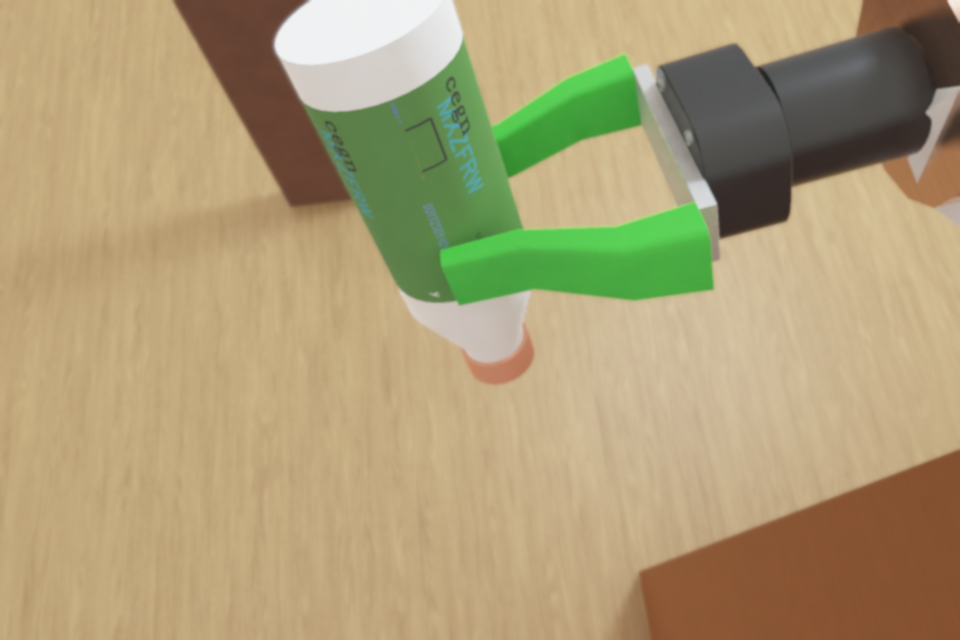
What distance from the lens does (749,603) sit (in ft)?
2.152

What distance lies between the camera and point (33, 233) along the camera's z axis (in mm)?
1538

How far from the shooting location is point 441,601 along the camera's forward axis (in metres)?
1.239

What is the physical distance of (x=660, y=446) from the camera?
131.2cm

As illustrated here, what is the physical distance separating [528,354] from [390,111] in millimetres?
138

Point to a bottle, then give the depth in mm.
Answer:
[413, 156], 224 mm

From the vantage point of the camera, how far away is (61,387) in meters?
1.412

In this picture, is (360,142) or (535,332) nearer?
(360,142)

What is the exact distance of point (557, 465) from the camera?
1.310m

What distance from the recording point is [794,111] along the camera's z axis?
23.7 cm

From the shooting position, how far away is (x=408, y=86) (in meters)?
0.209

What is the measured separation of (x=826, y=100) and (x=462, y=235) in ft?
0.400

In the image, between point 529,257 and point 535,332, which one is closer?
point 529,257

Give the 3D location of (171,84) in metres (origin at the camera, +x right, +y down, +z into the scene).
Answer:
(-0.679, -0.518, 1.659)

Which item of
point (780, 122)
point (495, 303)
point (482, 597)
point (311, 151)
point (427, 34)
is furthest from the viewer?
point (311, 151)

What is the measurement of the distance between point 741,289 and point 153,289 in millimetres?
1131

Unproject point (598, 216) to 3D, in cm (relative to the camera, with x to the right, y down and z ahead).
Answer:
(23.3, -20.4, 148.3)

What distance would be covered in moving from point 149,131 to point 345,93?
159.6 cm
